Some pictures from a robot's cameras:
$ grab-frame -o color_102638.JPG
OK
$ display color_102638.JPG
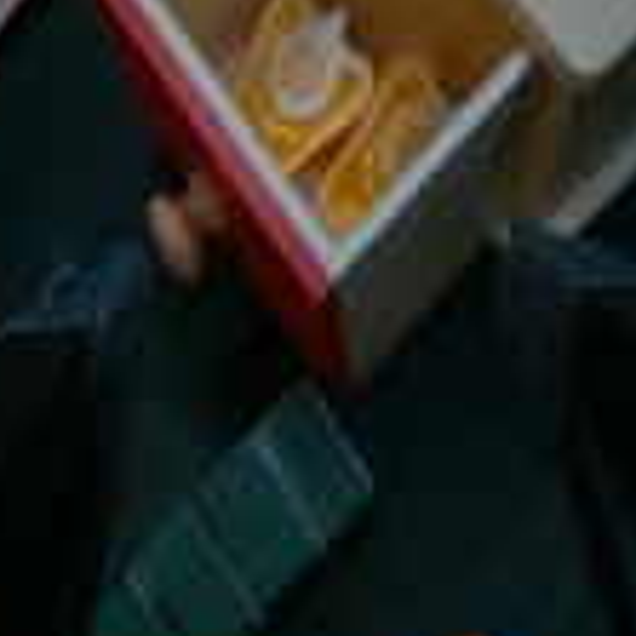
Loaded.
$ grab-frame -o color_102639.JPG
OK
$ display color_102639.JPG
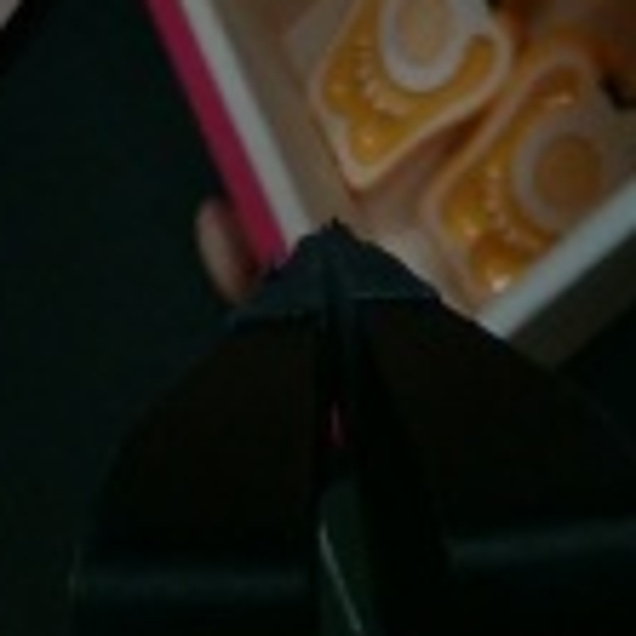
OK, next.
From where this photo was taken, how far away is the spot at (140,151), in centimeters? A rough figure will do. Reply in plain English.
Roughly 29 cm from the viewpoint.
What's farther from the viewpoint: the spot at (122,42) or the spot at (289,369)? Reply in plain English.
The spot at (122,42) is deeper.
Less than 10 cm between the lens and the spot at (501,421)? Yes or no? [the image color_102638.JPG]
No
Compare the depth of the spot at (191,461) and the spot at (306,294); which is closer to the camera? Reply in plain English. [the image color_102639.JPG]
The spot at (191,461) is the nearer one.
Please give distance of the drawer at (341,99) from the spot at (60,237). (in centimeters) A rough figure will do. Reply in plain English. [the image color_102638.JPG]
~11 cm
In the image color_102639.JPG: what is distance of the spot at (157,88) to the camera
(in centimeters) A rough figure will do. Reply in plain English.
Roughly 29 cm.
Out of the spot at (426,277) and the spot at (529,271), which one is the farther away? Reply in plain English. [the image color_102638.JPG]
The spot at (426,277) is further.
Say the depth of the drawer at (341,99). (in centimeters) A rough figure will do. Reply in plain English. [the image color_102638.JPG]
About 30 cm from the camera.
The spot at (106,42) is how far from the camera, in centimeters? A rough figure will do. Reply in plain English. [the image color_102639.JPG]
About 30 cm.
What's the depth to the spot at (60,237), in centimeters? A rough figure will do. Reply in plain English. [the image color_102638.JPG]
33 cm or so.
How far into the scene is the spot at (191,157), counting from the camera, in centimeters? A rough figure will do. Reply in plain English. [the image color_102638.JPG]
Close to 28 cm.
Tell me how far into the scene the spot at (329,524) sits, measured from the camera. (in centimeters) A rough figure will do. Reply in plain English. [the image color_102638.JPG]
Around 27 cm.
